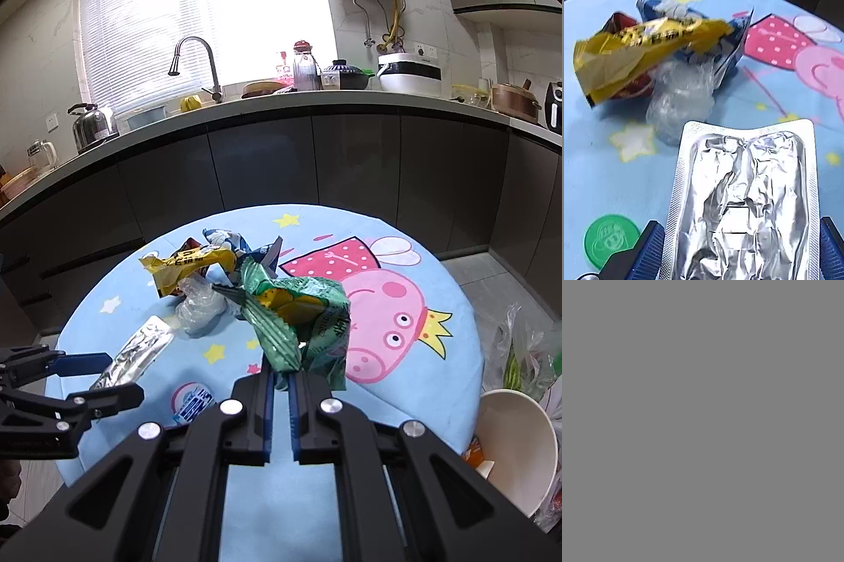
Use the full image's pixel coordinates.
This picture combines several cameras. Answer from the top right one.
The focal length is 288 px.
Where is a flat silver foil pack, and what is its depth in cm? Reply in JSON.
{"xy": [743, 221], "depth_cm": 11.4}
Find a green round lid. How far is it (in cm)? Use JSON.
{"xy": [611, 239], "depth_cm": 15.1}
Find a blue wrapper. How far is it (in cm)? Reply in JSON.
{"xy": [736, 40], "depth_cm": 23.8}
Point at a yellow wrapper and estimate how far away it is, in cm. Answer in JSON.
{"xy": [641, 53], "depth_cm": 17.7}
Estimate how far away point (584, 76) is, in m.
0.181
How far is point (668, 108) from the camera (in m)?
0.196
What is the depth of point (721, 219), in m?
0.115
